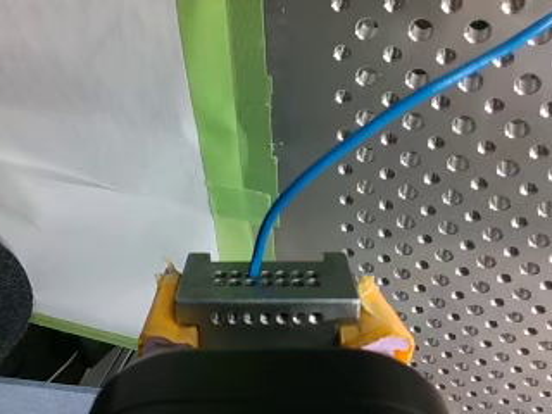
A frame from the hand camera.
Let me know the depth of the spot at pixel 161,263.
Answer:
The spot at pixel 161,263 has a depth from the camera of 14.9 in.
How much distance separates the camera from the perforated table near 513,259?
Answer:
From the lens, the perforated table near 513,259 is about 10.3 in away.
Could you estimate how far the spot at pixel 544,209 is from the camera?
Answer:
From the lens, the spot at pixel 544,209 is about 9.4 in away.
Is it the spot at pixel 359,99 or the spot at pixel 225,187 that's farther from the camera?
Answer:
Looking at the spot at pixel 359,99 and the spot at pixel 225,187, the one further back is the spot at pixel 225,187.
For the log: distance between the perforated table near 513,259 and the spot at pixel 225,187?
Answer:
The distance from the perforated table near 513,259 to the spot at pixel 225,187 is 6.1 in.
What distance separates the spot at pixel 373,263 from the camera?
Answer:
The spot at pixel 373,263 lies at roughly 11.7 in from the camera.
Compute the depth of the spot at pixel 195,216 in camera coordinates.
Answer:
The spot at pixel 195,216 sits 12.9 in from the camera.
